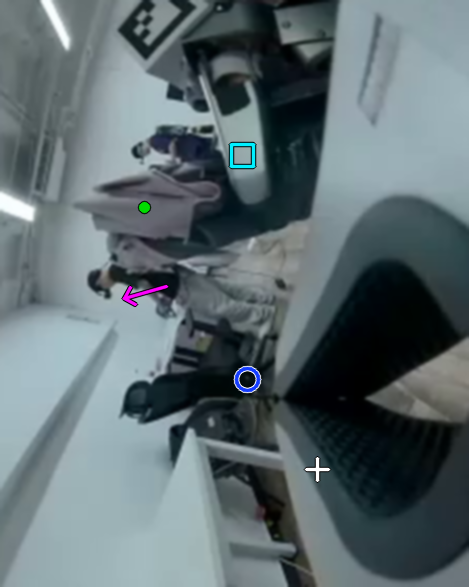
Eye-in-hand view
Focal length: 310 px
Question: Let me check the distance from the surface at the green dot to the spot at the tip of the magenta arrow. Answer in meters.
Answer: 4.95 metres

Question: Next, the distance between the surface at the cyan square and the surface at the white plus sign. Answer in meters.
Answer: 0.18 metres

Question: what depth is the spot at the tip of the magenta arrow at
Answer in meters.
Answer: 4.89 metres

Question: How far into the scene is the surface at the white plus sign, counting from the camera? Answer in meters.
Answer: 0.08 metres

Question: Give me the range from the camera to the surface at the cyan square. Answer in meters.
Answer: 0.21 metres

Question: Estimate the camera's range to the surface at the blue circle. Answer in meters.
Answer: 1.95 metres

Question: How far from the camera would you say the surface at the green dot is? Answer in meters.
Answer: 0.23 metres

